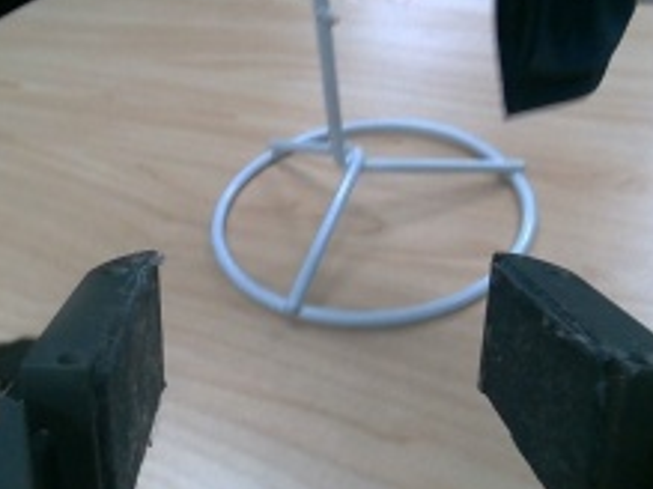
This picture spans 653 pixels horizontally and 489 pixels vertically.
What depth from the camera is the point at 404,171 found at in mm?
295

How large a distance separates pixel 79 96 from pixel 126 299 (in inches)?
14.33

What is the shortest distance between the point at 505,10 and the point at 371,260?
5.02 inches

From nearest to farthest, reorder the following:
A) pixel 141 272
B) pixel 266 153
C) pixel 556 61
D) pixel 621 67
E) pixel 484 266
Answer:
1. pixel 141 272
2. pixel 556 61
3. pixel 484 266
4. pixel 266 153
5. pixel 621 67

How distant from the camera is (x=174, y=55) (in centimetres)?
43.4

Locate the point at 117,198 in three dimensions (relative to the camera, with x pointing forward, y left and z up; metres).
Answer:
(0.315, 0.104, 0.023)

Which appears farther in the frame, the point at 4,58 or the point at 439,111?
the point at 4,58

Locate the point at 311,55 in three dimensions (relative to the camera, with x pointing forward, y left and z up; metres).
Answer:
(0.407, 0.010, 0.117)

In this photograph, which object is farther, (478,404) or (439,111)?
(439,111)

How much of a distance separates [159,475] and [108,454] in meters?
0.141

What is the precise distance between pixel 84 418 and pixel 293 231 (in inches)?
8.52

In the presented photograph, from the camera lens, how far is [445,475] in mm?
191

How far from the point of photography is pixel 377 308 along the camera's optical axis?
0.242 meters

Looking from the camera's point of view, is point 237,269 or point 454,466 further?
point 237,269

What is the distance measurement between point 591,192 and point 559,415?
219 millimetres

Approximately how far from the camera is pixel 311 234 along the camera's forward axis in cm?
27.8

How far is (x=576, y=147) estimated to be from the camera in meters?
0.306

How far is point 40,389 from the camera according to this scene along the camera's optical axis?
6.7cm

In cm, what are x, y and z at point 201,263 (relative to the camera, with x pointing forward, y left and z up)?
(27.1, 5.3, -0.8)

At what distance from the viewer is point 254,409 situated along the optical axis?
21.3 centimetres

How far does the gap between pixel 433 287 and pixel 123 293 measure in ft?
0.580

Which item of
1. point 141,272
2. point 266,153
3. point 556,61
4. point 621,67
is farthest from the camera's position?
point 621,67

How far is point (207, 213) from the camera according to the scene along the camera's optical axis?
0.296 meters
